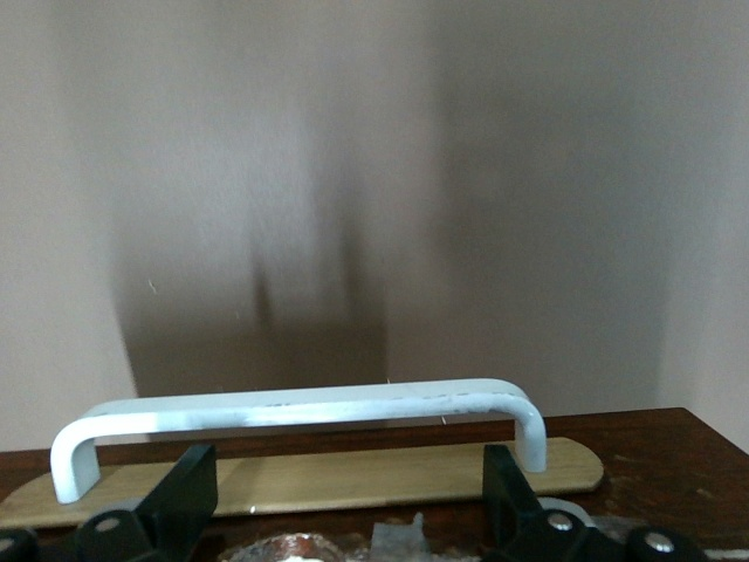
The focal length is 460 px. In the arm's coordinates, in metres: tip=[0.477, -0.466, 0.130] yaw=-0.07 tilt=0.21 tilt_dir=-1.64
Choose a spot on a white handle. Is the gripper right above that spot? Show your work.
White handle: pixel (363, 403)
Where the gripper would land: (362, 319)
Error right in the picture ≈ 0.005 m
Error up in the picture ≈ 0.026 m, ignoring height (the point only appears below the landing spot because of the viewpoint)
Picture right, in the arm's axes = (cos(yaw), sin(yaw)) = (cos(-0.07), sin(-0.07)) = (0.998, -0.070)
Picture up, in the arm's axes = (-sin(yaw), cos(yaw)) = (0.070, 0.998)
Move = error right × picture right + error up × picture up = 0.005 × (0.998, -0.070) + 0.026 × (0.070, 0.998) = (0.007, 0.026) m
New position = tip + move = (0.477, -0.466) + (0.007, 0.026) = (0.484, -0.440) m
Distance to move = √(0.007² + 0.026²) = 0.027 m
Lined up (within 0.02 m)? 0.027 ≥ 0.02, so no
